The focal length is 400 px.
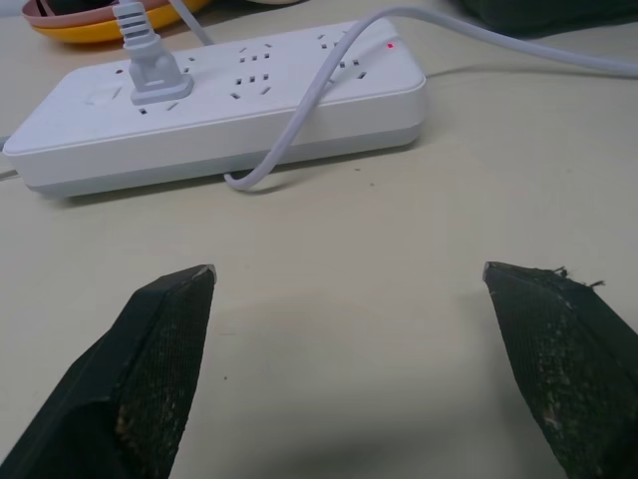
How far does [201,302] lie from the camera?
3.50 inches

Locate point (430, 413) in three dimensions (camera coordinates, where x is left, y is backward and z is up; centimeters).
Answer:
(-2.7, -9.4, -4.2)

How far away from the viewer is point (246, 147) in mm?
165

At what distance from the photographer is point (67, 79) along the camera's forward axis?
207 millimetres

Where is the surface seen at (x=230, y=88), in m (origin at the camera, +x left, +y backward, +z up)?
(0.039, -0.172, 0.067)

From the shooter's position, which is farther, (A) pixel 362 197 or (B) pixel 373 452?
(A) pixel 362 197

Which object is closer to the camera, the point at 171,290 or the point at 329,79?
the point at 171,290

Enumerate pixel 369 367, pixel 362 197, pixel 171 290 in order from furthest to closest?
pixel 362 197, pixel 369 367, pixel 171 290

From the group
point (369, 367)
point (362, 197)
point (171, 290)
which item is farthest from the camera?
point (362, 197)

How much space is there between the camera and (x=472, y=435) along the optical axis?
88 millimetres

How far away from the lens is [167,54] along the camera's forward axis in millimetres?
166

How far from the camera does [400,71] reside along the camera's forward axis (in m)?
0.165

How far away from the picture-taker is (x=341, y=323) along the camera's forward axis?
0.367 feet

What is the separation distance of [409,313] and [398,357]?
0.046 ft

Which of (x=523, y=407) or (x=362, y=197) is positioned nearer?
(x=523, y=407)

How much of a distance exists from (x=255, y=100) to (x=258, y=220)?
51 mm

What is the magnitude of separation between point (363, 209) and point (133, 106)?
113mm

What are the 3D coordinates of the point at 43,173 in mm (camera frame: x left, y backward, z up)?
(118, -166, 29)

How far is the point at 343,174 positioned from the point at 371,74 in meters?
0.044

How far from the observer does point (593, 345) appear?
0.062 m

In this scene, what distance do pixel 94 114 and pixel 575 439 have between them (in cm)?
20.2

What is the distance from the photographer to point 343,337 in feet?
0.358

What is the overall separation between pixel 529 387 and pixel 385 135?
4.62 inches
